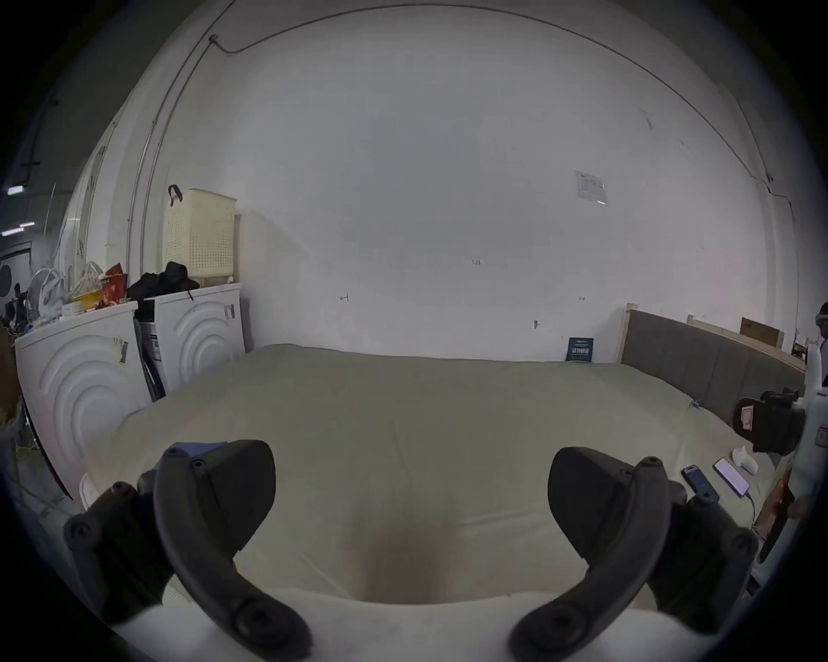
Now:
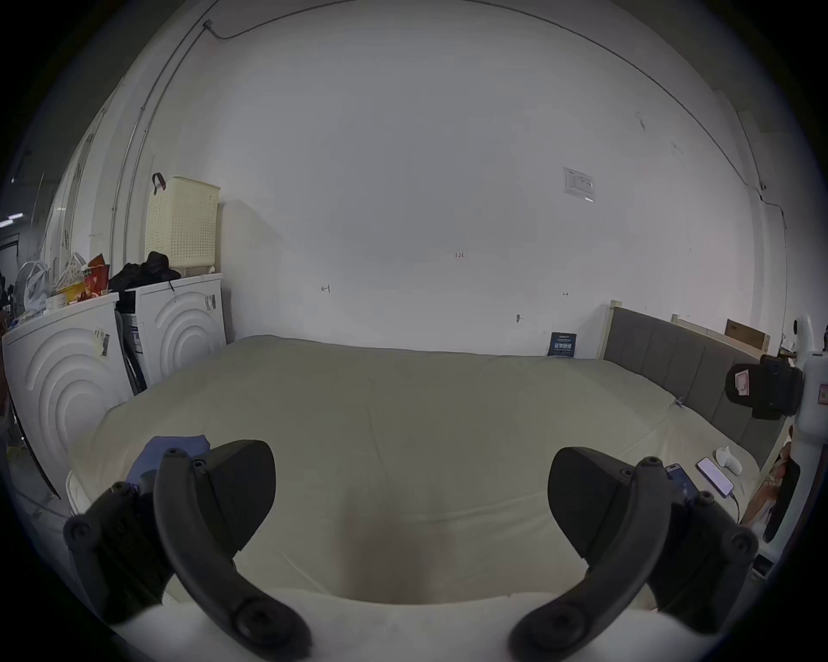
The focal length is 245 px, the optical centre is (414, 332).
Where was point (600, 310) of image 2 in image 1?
[616, 314]
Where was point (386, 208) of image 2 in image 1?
[403, 217]
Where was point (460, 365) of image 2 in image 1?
[480, 372]
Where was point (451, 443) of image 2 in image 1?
[474, 449]
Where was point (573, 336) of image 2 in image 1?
[590, 341]
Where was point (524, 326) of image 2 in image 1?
[541, 331]
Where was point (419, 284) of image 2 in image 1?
[437, 292]
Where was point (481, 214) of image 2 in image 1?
[497, 221]
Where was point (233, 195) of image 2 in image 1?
[250, 206]
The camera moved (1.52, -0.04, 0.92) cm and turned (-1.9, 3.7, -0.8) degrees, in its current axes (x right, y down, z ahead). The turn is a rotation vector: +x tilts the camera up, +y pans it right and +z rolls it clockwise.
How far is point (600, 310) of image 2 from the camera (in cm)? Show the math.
Match in image 1: (616, 314)
Lens distortion: too large to triangulate
Estimated depth ~ 117.8 cm
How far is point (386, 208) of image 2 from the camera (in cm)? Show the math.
Match in image 1: (403, 217)
Lens distortion: too large to triangulate
Estimated depth ~ 107.7 cm
